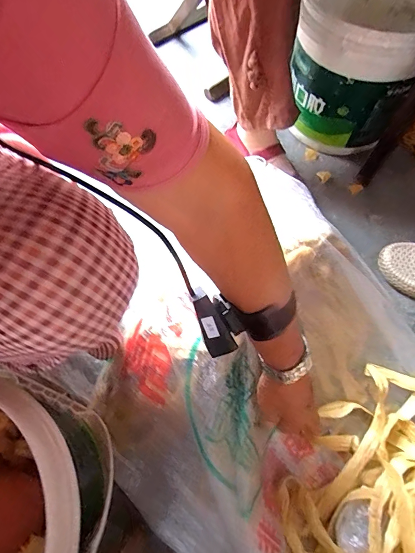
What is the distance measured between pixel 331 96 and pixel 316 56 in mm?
76

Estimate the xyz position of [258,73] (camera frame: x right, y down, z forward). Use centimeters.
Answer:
(6.9, -27.5, 45.8)

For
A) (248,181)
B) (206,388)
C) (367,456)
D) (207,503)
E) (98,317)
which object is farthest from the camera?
(367,456)

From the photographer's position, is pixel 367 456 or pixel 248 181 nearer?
pixel 248 181

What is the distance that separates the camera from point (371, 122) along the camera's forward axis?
631 millimetres

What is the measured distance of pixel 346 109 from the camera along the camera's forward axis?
2.021 ft

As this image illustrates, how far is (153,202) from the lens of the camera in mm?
259

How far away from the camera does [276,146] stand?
2.079 ft

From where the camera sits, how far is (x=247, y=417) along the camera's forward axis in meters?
0.439

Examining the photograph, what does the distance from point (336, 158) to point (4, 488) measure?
74.8cm

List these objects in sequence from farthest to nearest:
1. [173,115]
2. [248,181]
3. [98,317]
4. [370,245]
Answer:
[370,245] → [248,181] → [98,317] → [173,115]

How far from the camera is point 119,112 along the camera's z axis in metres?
0.177

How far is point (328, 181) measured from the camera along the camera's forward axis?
0.724m

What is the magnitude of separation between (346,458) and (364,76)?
0.583 metres

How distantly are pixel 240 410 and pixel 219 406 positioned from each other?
0.032m

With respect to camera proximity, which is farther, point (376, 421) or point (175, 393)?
point (376, 421)

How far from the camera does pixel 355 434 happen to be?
0.536 meters

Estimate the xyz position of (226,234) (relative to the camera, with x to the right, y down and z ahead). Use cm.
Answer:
(1.4, -3.3, 26.5)

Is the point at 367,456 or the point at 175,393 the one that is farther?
the point at 367,456

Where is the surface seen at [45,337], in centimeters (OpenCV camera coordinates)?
(-9.8, 3.6, 21.1)

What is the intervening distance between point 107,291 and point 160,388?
0.807 feet

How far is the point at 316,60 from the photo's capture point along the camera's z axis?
0.561 m

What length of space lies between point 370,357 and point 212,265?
14.04 inches
